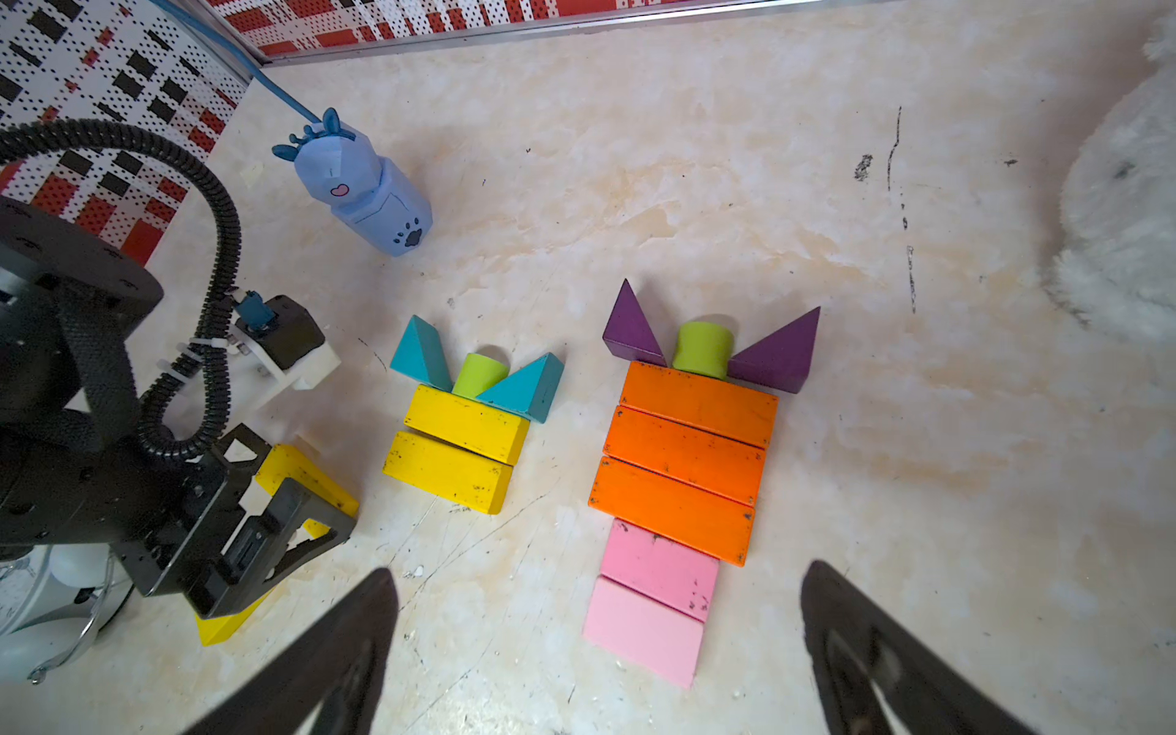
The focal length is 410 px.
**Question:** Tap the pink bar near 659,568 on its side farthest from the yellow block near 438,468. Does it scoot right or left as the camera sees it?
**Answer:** left

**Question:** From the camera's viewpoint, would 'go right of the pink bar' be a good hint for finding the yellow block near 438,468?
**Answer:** no

